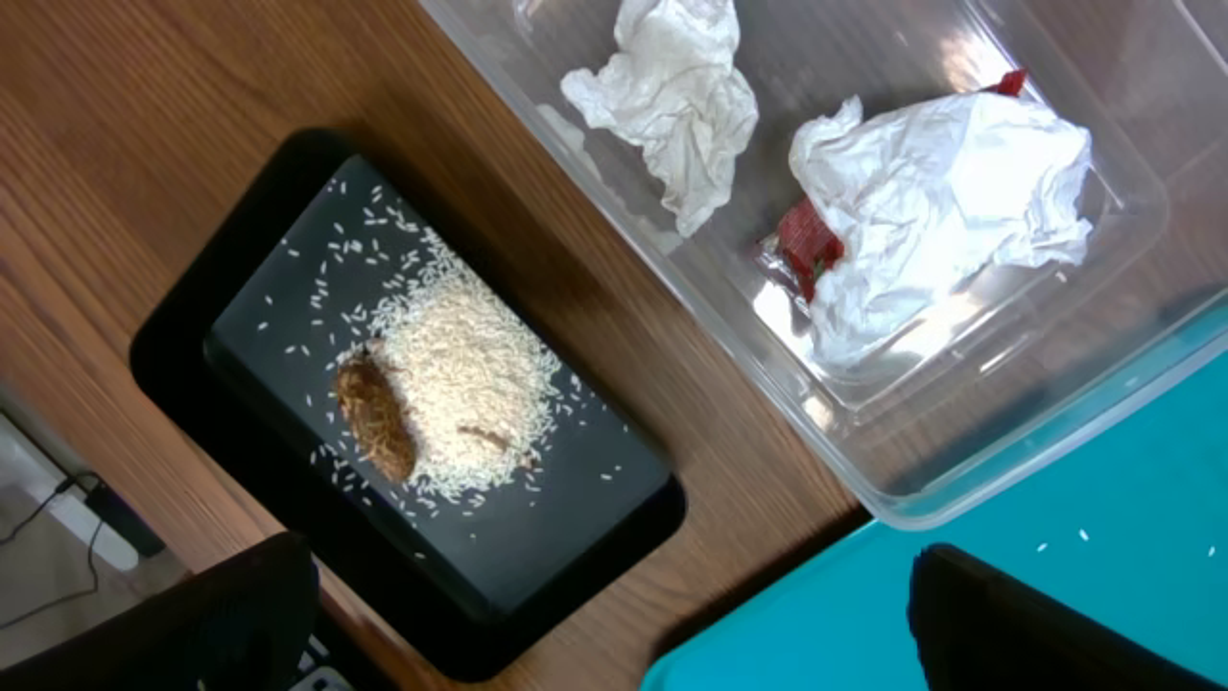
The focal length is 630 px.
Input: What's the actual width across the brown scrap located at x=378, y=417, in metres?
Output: About 0.030 metres.
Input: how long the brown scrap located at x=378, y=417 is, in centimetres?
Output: Probably 7.2 centimetres.
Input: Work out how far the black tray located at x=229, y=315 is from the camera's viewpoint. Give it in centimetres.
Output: Its depth is about 35.9 centimetres.
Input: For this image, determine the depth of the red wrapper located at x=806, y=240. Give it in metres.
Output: 0.276 metres, roughly.
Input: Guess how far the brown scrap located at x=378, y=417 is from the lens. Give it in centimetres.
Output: I'd say 34.5 centimetres.
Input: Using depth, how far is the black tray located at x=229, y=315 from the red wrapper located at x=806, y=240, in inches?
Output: Around 12.6 inches, point to point.
